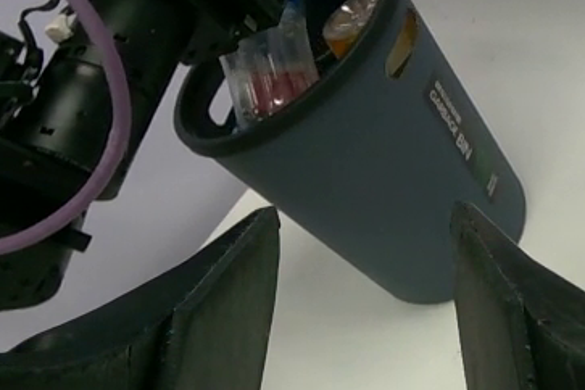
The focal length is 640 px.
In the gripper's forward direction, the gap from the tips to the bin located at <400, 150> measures 18.4 cm.
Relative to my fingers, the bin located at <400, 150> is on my right.
